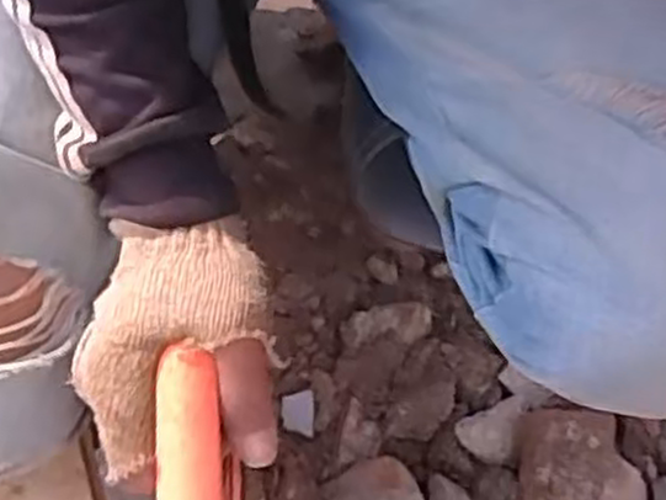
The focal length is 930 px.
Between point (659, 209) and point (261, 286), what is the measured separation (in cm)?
18.1

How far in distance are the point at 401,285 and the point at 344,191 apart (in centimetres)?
8.8

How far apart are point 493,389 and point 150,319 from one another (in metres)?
0.308

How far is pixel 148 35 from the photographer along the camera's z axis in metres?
0.411

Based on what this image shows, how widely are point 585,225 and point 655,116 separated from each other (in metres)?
0.044

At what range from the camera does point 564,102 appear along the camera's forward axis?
1.051ft

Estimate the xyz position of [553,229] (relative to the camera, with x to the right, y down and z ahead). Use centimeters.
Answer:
(7.2, -0.7, 30.0)

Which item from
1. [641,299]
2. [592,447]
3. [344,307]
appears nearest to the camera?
[641,299]

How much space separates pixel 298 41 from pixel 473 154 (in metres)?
0.449

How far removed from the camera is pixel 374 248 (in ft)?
2.265

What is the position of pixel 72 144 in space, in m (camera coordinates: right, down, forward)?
(-0.118, -0.048, 0.428)

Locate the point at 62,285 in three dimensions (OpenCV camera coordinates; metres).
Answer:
(-0.128, 0.016, 0.451)

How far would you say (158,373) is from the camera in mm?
398

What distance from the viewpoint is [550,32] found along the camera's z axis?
1.108ft

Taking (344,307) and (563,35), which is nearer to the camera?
(563,35)

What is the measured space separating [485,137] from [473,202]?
25 millimetres

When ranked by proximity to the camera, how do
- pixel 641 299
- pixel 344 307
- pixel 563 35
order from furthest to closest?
pixel 344 307 > pixel 563 35 > pixel 641 299

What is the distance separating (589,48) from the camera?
328 millimetres

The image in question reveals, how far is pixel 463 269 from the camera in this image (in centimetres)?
37.1

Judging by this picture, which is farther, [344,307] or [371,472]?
[344,307]

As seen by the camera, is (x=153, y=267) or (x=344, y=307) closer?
(x=153, y=267)

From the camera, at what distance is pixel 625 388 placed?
307 mm

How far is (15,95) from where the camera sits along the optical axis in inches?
17.22
